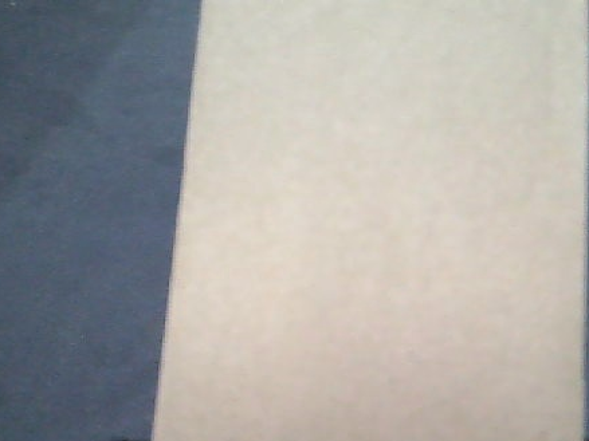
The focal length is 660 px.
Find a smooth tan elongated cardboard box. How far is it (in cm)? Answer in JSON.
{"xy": [377, 267], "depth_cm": 7.9}
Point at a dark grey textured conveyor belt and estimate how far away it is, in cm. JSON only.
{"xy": [30, 267], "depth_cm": 53.5}
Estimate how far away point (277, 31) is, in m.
0.09
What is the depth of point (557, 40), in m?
0.08
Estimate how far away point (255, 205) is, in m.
0.08
